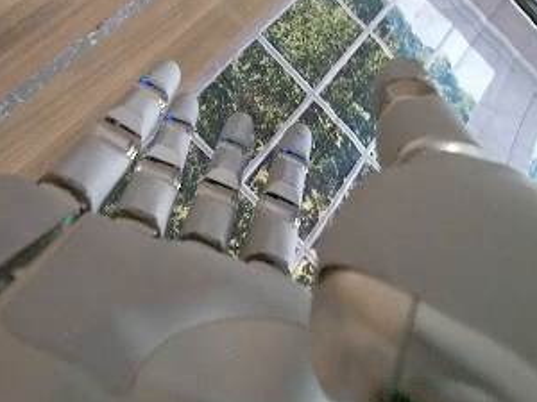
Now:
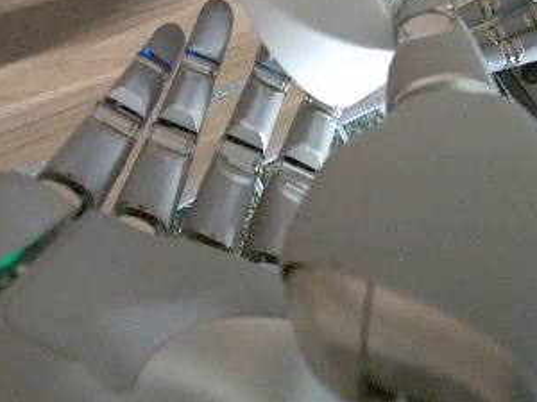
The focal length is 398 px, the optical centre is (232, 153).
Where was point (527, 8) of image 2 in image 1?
out of view
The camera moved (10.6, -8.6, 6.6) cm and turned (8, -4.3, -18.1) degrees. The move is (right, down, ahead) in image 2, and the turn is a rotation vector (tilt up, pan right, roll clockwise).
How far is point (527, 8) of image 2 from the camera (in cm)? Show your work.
Same point in image 1: out of view, so can't triangulate
Depth ≈ 25.7 cm
